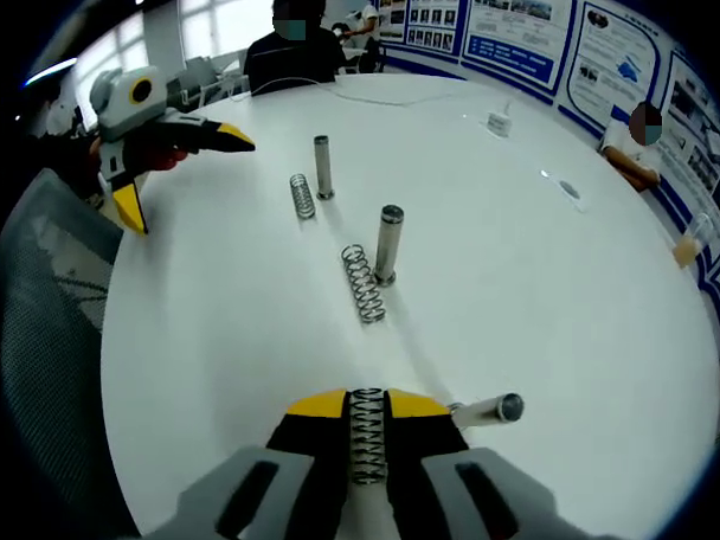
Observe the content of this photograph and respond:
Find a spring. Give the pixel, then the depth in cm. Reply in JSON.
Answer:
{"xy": [366, 443], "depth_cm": 9.4}

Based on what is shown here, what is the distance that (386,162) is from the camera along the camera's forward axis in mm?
254

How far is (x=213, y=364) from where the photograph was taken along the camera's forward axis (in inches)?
4.99

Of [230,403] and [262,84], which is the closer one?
[230,403]

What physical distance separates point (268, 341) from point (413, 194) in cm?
17.4

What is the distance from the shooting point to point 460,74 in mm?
1946

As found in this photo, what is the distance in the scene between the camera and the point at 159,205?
0.22 metres

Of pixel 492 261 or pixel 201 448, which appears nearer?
pixel 201 448

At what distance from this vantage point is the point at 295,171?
243mm

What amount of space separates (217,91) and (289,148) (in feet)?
8.16

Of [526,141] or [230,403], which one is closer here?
[230,403]

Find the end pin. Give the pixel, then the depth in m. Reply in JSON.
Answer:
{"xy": [490, 407], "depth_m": 0.074}

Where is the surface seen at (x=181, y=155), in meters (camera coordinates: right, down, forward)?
(-0.197, -0.126, 0.201)

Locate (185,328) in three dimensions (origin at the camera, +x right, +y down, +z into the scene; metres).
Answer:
(-0.121, 0.040, 0.138)

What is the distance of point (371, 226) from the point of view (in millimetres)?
194

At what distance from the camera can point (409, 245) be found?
0.18 m

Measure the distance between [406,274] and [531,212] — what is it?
0.17 meters

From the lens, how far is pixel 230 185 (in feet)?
0.76

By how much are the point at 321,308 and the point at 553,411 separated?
6.74 inches
